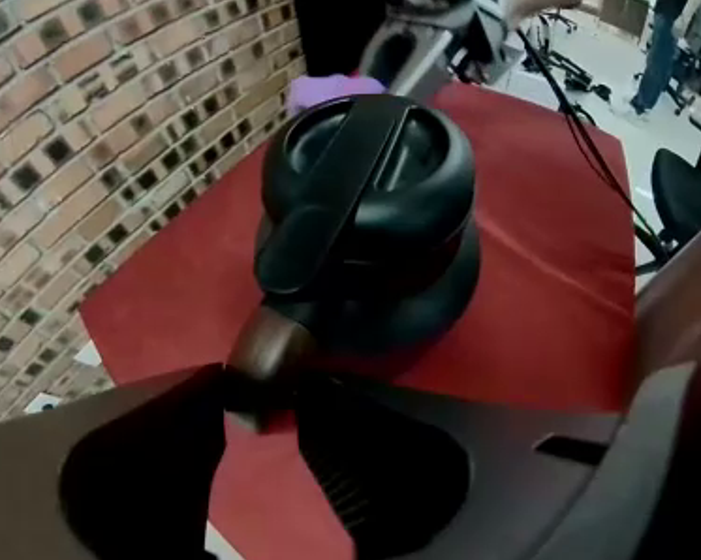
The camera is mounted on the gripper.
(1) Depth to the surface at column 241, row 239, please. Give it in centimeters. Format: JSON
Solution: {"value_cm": 35.0}
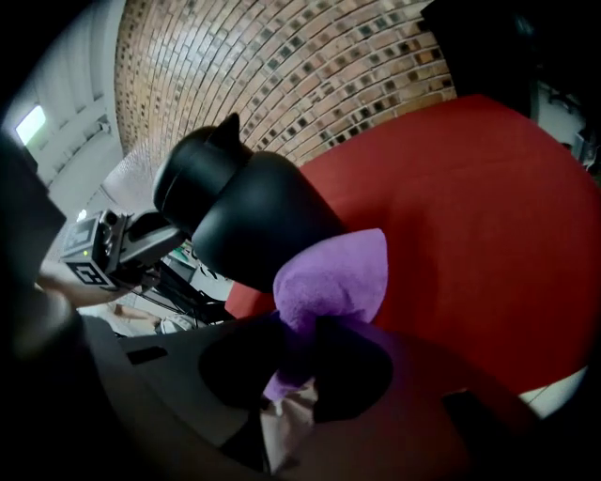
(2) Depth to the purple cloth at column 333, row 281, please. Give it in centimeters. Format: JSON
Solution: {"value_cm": 9.5}
